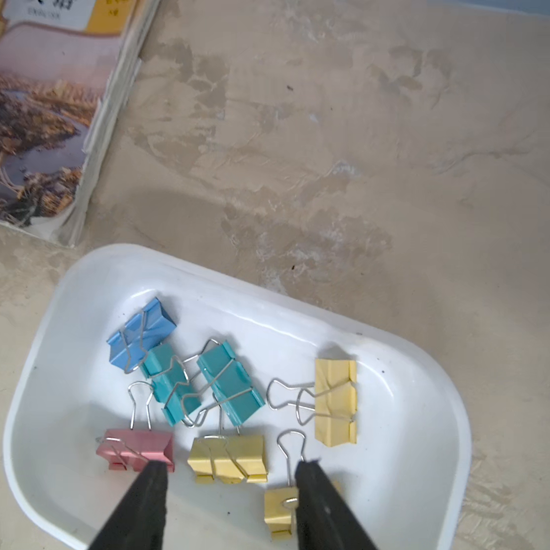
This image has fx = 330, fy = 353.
Estimate the straight-line distance from the gripper tips to the yellow binder clip at (228, 458). Report lengths in inches. 5.5
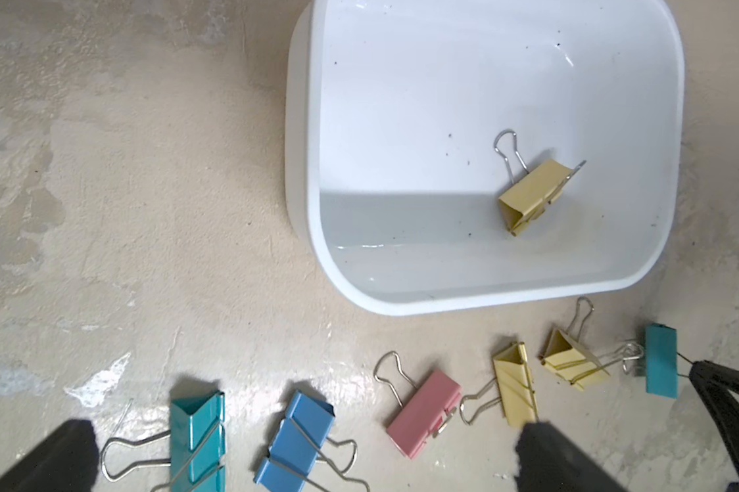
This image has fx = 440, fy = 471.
Estimate the straight-line distance from the gripper tips to the pink clip at (424, 414). Report lengths in inches. 8.0
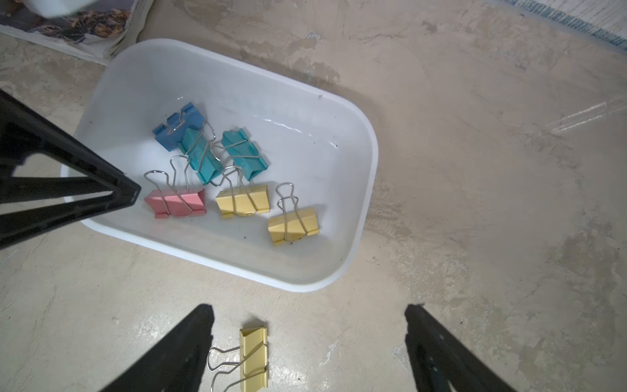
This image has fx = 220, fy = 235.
Estimate the straight-line distance from the gripper tips to the white storage box at (305, 150). Report lengths in inches. 7.6
